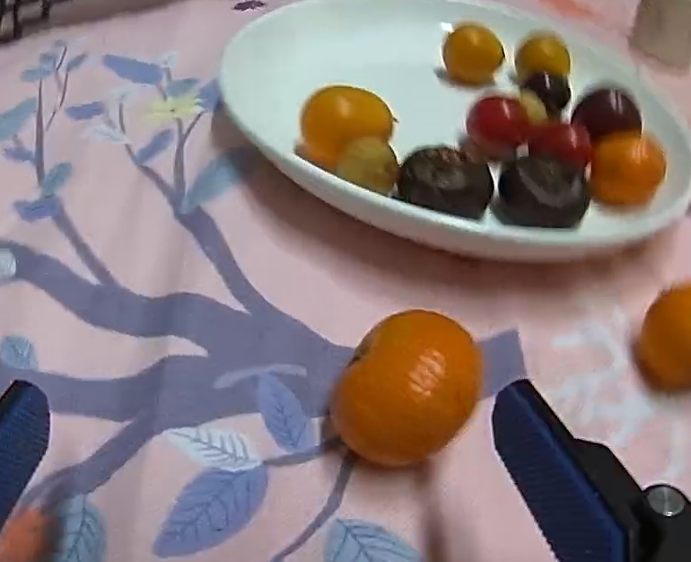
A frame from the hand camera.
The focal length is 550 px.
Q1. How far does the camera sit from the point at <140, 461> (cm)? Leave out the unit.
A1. 15

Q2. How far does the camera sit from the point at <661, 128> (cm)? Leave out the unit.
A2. 27

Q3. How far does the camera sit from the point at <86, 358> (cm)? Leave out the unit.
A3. 17

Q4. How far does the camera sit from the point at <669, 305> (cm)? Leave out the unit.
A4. 17

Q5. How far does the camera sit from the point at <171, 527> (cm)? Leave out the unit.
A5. 14

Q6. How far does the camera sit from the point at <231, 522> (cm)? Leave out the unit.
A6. 14

